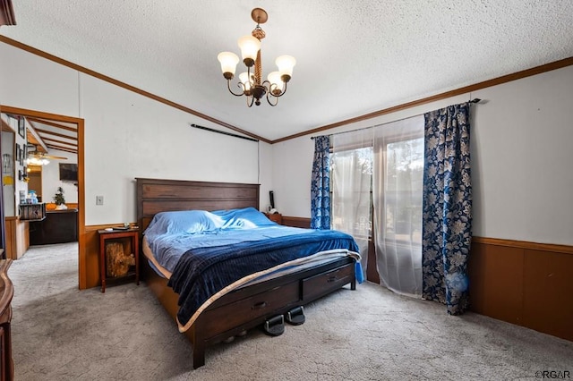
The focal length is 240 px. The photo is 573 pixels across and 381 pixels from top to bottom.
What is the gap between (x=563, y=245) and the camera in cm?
208

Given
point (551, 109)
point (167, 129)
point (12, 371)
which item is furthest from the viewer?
point (167, 129)

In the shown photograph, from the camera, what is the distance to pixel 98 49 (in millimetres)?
2652

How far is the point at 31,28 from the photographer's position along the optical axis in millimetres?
2416

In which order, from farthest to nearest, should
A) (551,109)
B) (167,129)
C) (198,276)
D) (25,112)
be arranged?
(167,129), (25,112), (551,109), (198,276)

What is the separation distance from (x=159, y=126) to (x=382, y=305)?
3933 mm

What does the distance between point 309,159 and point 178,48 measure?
254 cm

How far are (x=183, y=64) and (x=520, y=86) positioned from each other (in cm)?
346

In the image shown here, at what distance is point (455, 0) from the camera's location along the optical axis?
162 cm

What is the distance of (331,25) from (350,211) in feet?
8.00

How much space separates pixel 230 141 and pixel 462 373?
4228 mm

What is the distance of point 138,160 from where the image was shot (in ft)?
11.5

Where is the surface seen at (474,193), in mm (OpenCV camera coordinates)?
(1995, 33, 2559)

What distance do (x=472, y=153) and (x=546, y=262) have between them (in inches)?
46.1

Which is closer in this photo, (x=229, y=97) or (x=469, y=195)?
(x=469, y=195)

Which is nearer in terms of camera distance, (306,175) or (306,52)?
(306,52)

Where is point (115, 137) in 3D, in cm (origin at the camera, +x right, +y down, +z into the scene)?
(-237, -74, 334)

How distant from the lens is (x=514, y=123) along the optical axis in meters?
2.33

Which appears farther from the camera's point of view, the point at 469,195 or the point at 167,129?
the point at 167,129

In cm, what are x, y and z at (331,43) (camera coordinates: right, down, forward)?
(40, -131, 215)

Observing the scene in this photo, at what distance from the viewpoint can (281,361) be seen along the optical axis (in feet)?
5.82

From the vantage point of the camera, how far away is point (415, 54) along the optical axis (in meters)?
2.17

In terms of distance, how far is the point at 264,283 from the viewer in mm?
2115
